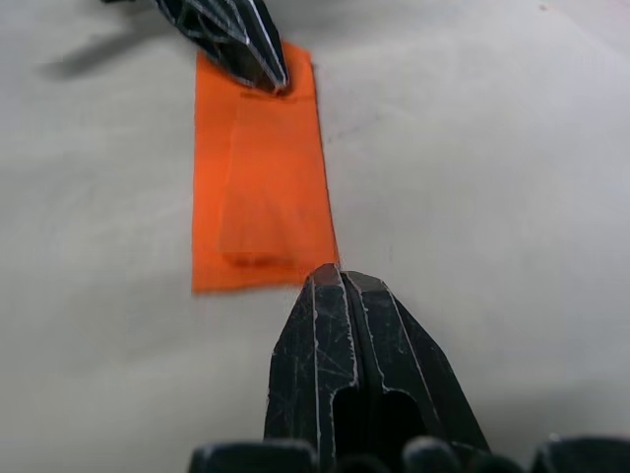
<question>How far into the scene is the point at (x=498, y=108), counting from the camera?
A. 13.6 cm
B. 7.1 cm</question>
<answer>A</answer>
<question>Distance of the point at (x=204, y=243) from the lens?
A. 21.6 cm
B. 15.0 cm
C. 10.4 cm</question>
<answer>C</answer>
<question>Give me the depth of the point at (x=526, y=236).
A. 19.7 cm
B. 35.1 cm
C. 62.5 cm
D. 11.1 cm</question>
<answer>D</answer>
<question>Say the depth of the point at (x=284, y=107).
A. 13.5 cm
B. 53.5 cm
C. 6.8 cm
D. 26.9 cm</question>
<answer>A</answer>
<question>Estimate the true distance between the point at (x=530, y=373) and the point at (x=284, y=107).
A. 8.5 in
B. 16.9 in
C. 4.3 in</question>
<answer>C</answer>
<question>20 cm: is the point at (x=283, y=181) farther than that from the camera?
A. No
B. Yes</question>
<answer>A</answer>
